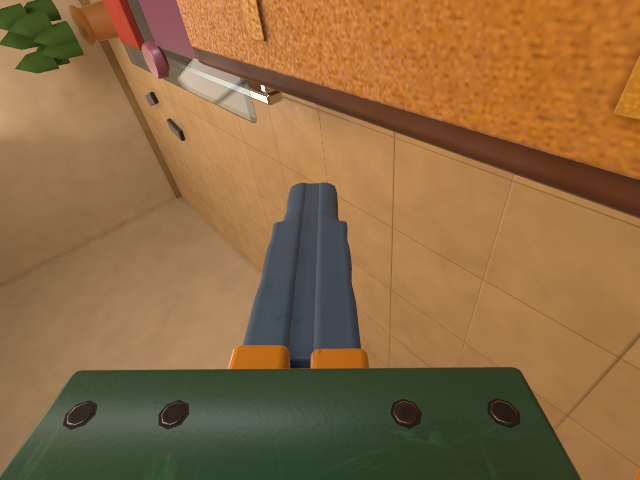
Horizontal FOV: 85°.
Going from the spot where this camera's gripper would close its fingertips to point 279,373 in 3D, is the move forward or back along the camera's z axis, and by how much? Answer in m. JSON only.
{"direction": "back", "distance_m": 0.105}

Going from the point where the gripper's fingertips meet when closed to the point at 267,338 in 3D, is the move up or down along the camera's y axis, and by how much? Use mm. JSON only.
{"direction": "down", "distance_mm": 42}

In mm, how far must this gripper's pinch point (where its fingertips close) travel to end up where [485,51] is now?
127

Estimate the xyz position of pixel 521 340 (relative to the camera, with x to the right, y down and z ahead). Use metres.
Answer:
(0.777, 0.387, 1.350)

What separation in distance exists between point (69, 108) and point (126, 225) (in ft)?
5.378

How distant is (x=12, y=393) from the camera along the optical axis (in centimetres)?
326.1

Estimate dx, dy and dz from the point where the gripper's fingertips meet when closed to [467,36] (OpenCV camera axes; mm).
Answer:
(85, -93, 26)

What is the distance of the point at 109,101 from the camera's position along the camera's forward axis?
4.236 metres

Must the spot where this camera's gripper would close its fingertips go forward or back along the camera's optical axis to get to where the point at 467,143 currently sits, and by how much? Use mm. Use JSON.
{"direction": "forward", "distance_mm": 70}

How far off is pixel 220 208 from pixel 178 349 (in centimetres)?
153.9

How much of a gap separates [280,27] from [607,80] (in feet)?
0.840

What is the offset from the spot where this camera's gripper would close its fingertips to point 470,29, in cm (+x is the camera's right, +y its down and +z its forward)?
(8.5, -9.5, 2.3)

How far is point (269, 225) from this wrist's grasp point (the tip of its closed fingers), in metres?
2.810

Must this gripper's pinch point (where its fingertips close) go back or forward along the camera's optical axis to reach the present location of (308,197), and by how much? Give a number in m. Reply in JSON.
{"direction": "back", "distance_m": 0.018}

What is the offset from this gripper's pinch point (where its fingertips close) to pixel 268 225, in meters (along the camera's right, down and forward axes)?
(-0.433, -0.103, 2.796)

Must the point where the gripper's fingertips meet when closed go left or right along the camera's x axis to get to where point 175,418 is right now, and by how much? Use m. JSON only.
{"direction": "left", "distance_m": 0.020}

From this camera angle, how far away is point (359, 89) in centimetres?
27.8

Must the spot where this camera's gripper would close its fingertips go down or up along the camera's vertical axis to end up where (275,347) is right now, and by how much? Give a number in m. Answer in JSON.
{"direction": "down", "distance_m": 0.043}

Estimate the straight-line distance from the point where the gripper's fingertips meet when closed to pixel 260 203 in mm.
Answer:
2724

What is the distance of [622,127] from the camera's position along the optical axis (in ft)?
0.529
